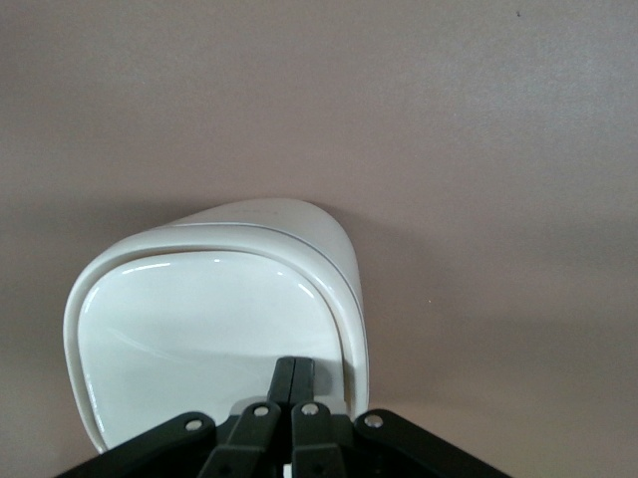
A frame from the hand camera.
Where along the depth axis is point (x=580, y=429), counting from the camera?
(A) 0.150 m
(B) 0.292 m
B
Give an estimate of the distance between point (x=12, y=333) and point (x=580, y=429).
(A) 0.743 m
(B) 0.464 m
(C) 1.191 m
B
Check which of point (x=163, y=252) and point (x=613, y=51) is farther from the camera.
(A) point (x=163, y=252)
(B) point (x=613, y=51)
B
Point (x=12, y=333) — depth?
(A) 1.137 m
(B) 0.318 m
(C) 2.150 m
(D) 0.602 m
B
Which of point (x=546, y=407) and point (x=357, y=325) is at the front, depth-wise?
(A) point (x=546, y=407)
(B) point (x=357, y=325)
B
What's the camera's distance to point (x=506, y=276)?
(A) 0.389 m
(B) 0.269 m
B
